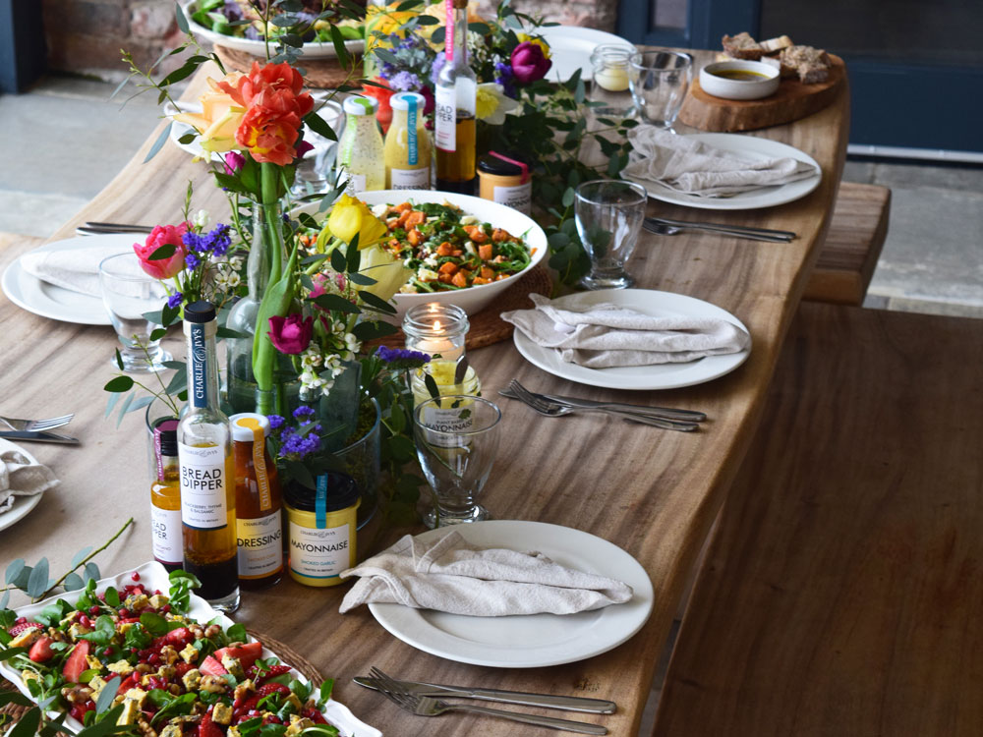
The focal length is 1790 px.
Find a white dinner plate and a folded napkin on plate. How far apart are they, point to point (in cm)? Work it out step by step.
White dinner plate: pixel (530, 628), depth ≈ 157.8 cm
Folded napkin on plate: pixel (477, 580), depth ≈ 160.6 cm
Offset across the image ≈ 6.1 cm
Depth offset = 160.6 − 157.8 = 2.8 cm
Distance = √(offset across the image² + depth offset²) = √(6.1² + 2.8²) = 6.7 cm
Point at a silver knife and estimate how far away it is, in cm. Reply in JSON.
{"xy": [501, 696], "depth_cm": 150.4}
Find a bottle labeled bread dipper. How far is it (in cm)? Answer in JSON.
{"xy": [207, 470], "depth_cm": 150.9}
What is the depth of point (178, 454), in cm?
155.4
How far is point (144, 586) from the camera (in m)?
1.570
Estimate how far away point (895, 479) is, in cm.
242.0
